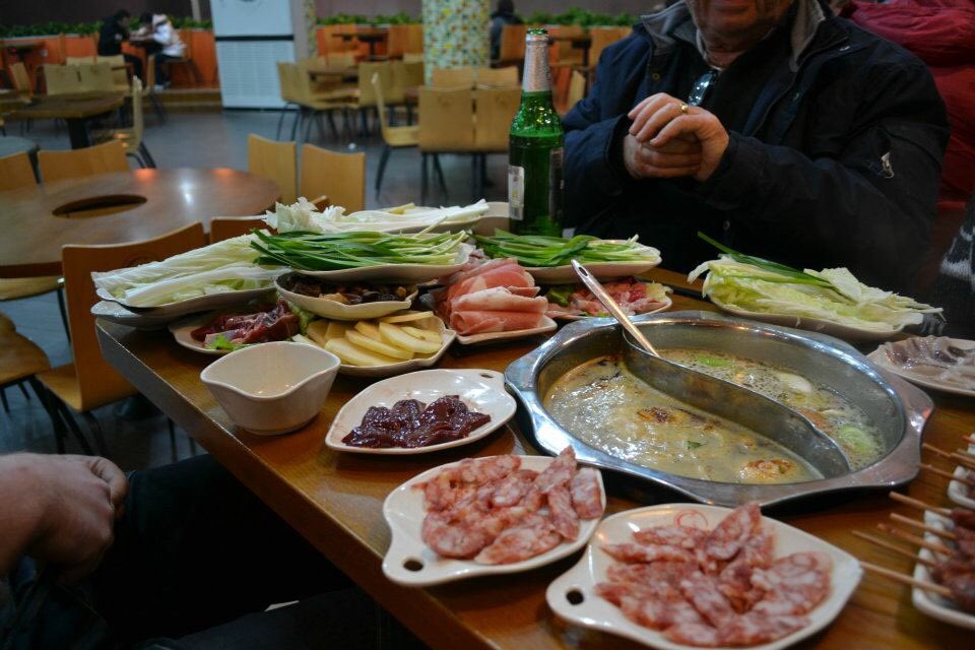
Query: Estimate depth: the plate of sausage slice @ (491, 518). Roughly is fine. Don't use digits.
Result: seventy-three centimetres
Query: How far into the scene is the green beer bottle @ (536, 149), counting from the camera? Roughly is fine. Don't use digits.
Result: one hundred thirty-five centimetres
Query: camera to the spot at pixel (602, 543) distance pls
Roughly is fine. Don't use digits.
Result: seventy-two centimetres
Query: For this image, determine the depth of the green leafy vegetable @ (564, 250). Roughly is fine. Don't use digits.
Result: one hundred twenty-five centimetres
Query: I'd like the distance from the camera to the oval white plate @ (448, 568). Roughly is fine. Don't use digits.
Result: sixty-nine centimetres
